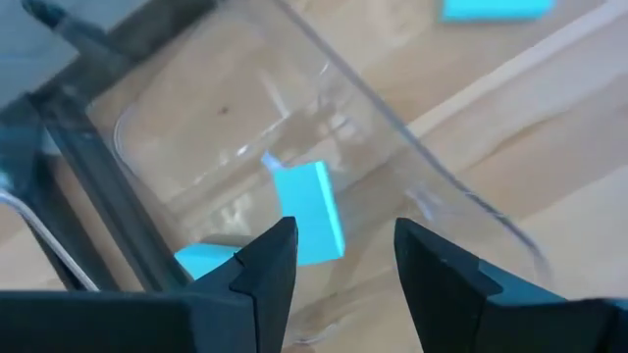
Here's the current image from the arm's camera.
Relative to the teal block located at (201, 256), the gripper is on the right.
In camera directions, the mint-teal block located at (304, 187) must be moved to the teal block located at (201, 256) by 6.9 cm to the left, 4.6 cm down and 1.0 cm forward.
